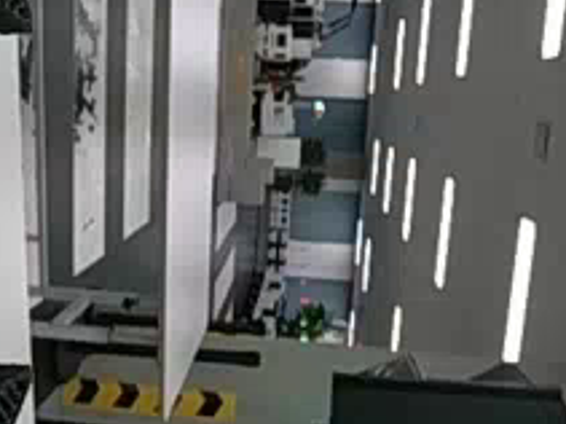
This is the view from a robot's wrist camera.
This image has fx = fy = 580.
depth of pixel 38,350 (cm): 233
depth of pixel 103,207 (cm): 298
depth of pixel 532,148 (cm): 443
depth of pixel 14,352 (cm): 59
depth of pixel 317,406 (cm): 271
